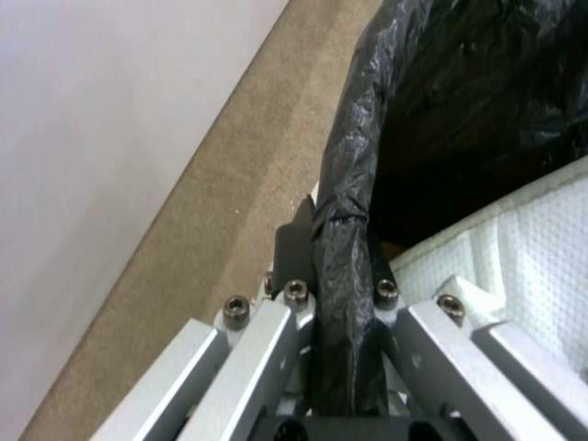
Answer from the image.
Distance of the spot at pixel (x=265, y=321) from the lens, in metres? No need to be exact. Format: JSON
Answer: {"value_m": 0.08}
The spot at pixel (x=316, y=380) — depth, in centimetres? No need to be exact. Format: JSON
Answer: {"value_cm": 9}
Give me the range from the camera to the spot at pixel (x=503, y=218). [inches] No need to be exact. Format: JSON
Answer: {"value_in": 7}
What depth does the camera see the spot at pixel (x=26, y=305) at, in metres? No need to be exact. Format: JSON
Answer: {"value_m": 0.34}
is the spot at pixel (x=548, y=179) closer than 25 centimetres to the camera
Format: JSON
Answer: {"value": true}
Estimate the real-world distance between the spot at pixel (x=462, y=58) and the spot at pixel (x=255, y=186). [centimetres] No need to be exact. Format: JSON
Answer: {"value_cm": 46}
